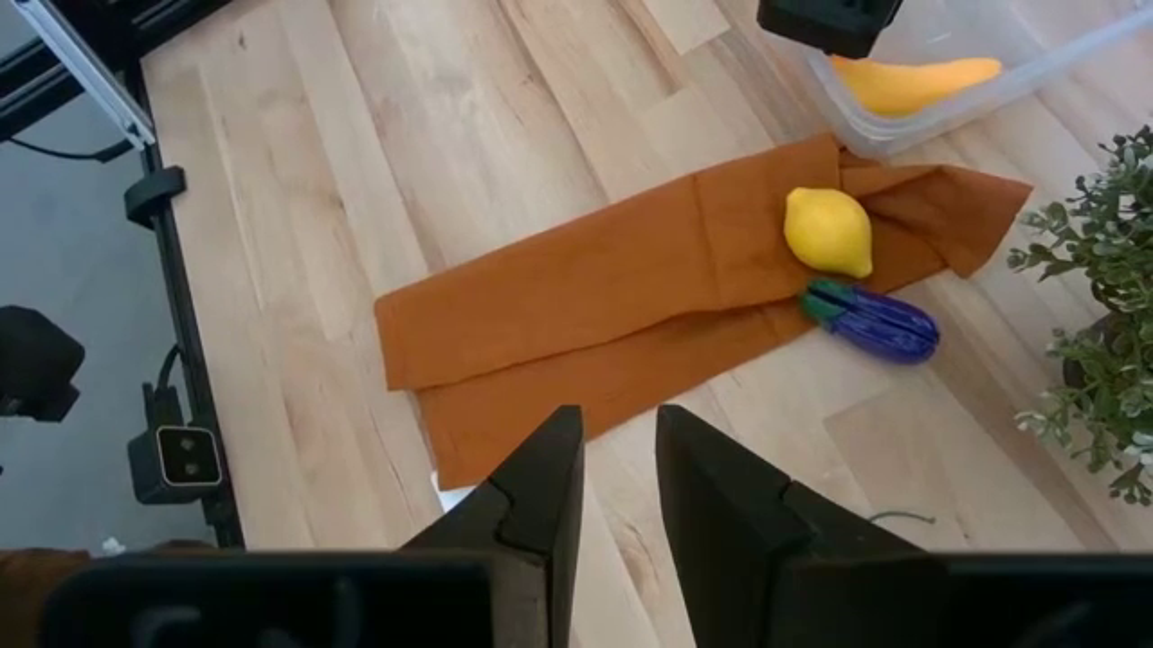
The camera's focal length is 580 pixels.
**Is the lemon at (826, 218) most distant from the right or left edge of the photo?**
left

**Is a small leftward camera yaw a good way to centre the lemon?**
no

